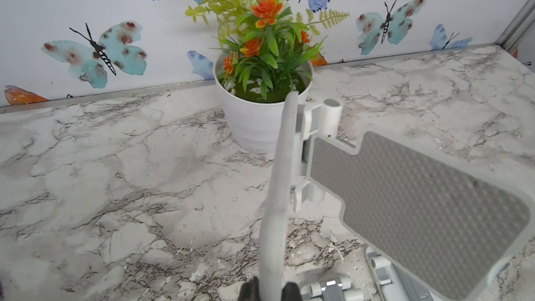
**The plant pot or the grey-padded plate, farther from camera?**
Probably the plant pot.

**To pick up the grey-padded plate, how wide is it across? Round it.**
4 cm

